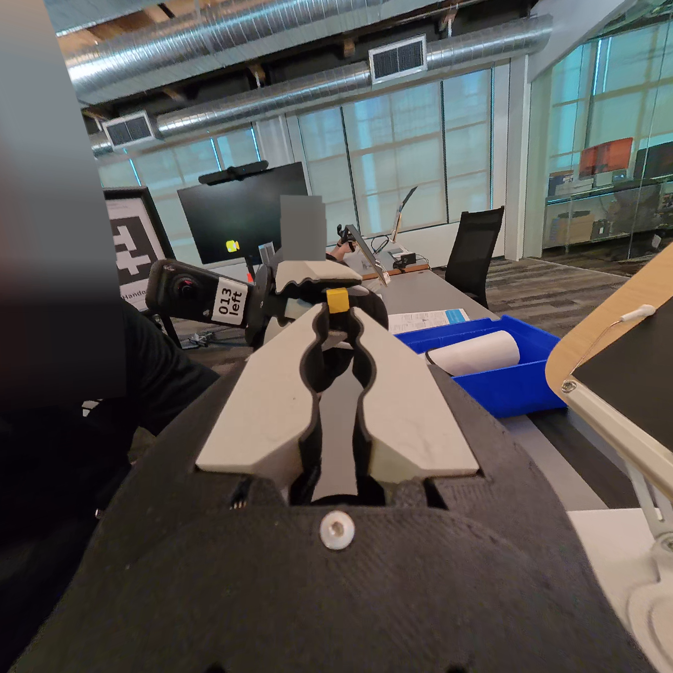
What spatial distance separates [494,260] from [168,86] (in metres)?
5.451

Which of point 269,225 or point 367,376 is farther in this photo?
point 269,225

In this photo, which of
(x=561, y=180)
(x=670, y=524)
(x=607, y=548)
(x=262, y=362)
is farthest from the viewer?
(x=561, y=180)

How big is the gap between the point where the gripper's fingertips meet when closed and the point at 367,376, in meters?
0.065

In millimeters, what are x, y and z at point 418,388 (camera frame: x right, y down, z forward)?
(25, 16, 85)

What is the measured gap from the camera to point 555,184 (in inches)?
166.09

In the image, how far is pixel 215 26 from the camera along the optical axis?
2.431 m

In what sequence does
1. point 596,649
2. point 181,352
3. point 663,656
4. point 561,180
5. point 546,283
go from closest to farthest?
point 596,649
point 663,656
point 181,352
point 546,283
point 561,180

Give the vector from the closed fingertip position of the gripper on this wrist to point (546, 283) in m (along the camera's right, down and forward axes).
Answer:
(2.420, -0.594, 3.105)

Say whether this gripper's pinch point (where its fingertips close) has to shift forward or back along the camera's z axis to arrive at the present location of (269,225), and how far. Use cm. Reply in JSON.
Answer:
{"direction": "forward", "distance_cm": 353.2}

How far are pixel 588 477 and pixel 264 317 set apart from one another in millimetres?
429

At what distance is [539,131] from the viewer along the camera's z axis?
4010 millimetres

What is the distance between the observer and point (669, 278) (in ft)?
0.783

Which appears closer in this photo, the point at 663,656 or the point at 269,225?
the point at 663,656

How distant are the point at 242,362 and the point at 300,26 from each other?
3.688m

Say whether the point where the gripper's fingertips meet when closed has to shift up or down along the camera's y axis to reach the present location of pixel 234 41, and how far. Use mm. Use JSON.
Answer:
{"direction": "up", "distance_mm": 2650}

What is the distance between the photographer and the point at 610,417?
19.5 cm

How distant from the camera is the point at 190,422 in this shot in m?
0.074

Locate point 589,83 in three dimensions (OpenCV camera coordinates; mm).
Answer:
(3402, -3402, 3803)

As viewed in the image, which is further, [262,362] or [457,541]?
[262,362]

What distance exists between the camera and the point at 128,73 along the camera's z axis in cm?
270.5

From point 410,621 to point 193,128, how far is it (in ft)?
17.821

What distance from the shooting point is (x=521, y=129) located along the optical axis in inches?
159.88

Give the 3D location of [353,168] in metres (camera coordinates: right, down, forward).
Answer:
(0.284, -2.816, 4.720)

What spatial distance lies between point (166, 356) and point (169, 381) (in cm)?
3.5

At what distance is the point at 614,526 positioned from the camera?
0.290 m

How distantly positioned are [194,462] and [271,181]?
404.4 centimetres
